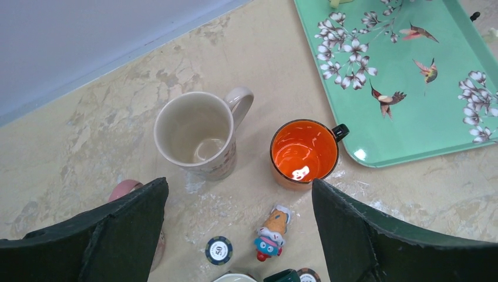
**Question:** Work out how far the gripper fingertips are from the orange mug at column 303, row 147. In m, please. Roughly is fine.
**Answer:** 0.27 m

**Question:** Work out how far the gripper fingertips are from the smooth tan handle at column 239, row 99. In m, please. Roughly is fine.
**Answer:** 0.18 m

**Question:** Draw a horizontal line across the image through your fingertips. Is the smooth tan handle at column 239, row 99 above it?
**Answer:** yes

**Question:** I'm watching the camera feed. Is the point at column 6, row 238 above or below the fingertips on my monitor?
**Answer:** below

